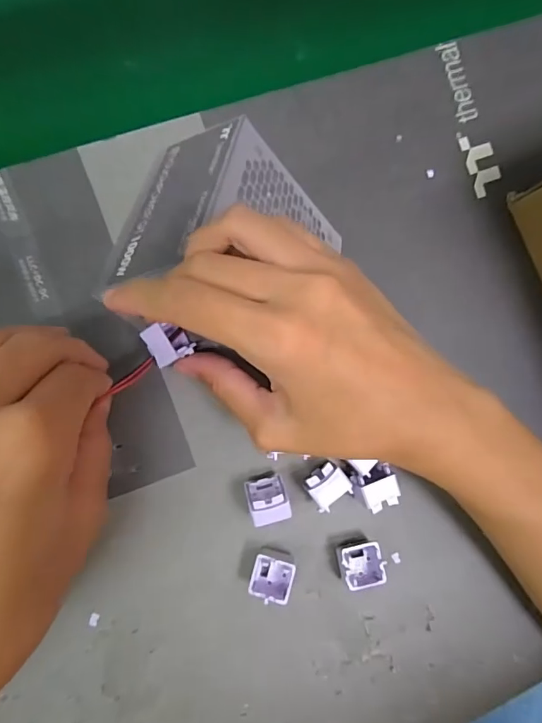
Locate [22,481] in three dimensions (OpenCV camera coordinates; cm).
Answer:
(-6.8, 3.3, 12.8)

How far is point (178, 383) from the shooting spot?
0.239 m

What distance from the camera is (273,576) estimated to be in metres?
0.238

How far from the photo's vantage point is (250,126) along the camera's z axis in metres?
0.242

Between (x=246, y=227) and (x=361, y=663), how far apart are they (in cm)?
22.9

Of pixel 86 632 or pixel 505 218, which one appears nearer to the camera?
pixel 86 632

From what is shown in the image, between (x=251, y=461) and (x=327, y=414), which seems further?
(x=251, y=461)

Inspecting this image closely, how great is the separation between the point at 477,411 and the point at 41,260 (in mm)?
214

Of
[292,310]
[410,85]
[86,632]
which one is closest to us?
[292,310]

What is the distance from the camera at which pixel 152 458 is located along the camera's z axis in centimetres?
23.9

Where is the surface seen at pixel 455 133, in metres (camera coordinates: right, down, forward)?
(0.102, -0.126, 0.260)

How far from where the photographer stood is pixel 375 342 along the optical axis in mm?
181

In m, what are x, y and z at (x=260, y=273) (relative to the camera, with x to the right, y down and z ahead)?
(-0.004, -0.034, 0.180)

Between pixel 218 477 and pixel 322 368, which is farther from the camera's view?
pixel 218 477

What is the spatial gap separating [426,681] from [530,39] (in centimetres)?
36.5

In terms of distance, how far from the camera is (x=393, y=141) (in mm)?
255

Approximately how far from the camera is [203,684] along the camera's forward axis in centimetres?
24.1

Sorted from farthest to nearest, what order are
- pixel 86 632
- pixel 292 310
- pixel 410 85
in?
pixel 410 85 → pixel 86 632 → pixel 292 310

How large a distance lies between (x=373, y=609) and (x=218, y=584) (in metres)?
0.084

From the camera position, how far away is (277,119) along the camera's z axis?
245mm

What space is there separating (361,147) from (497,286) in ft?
0.353

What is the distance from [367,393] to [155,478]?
122mm

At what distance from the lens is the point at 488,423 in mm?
198
